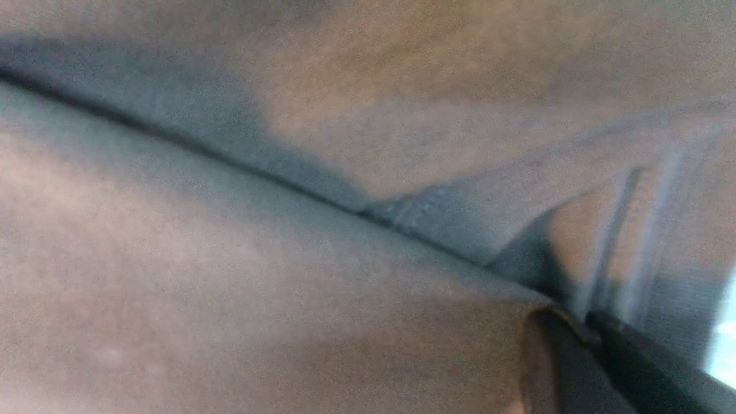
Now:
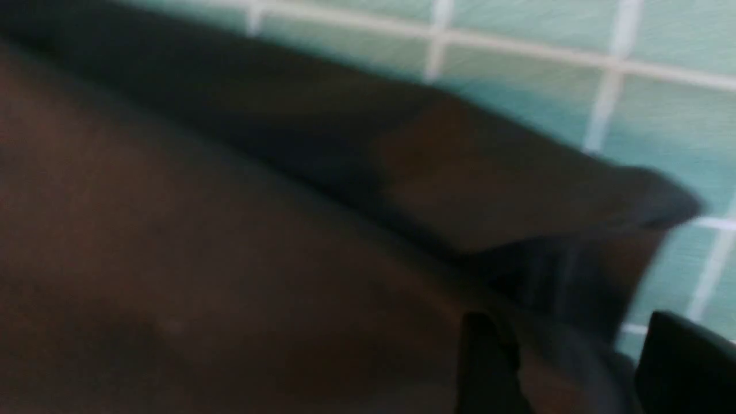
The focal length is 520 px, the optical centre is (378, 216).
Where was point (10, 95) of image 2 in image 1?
out of view
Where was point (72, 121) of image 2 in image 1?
out of view
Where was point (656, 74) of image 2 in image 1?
out of view
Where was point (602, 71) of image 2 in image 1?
out of view
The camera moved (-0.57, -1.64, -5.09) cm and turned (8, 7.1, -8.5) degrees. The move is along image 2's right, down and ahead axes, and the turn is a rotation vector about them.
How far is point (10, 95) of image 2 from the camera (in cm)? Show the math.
Same point in image 1: out of view, so can't triangulate
Depth ≈ 13.6 cm
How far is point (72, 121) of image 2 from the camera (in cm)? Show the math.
Same point in image 1: out of view, so can't triangulate
Depth ≈ 13.8 cm
